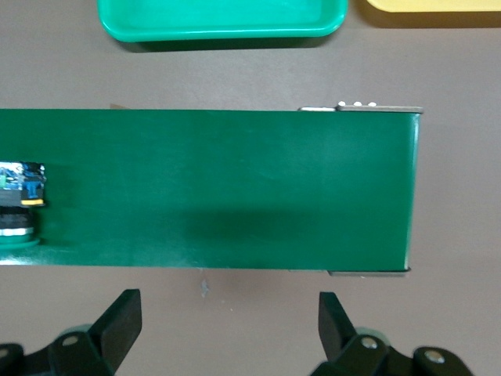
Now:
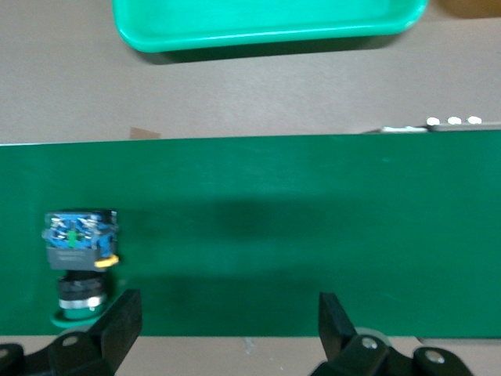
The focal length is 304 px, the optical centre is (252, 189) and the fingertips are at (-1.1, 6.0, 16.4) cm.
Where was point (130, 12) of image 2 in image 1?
[112, 9]
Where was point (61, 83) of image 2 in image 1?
[52, 64]
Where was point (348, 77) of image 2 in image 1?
[288, 69]
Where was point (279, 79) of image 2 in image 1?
[233, 69]
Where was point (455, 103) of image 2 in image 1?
[372, 93]
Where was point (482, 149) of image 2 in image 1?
[374, 125]
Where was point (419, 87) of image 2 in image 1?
[344, 79]
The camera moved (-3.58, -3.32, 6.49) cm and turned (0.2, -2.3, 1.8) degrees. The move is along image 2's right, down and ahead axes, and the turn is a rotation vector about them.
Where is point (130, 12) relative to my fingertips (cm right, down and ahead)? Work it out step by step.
In image 1: (112, 9)
Lens distortion: small
With the camera's turn undone = (112, 9) rotated by (-0.2, 2.3, -1.8) degrees = (121, 18)
Parallax in x = 121 - 130 = -9 px, too small to triangulate
Depth by eye ~ 25.2 cm
Right of the camera ~ -10.3 cm
Down from the camera ~ -14.8 cm
From the fingertips = (right, down, depth) - fingertips = (-10.3, -14.8, 25.2) - (-1.1, 6.0, 16.4) = (-9.2, -20.8, 8.8) cm
Would closing now pinch that exact spot? no
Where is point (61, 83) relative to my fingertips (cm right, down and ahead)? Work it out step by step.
In image 1: (52, 64)
Lens distortion: small
With the camera's turn undone = (52, 64) rotated by (-0.2, 2.3, -1.8) degrees = (66, 74)
Parallax in y = 74 - 83 = -9 px, too small to triangulate
Depth by eye ~ 28.1 cm
Right of the camera ~ -17.9 cm
Down from the camera ~ -9.9 cm
From the fingertips = (right, down, depth) - fingertips = (-17.9, -9.9, 28.1) - (-1.1, 6.0, 16.4) = (-16.8, -15.9, 11.7) cm
Would closing now pinch that exact spot? no
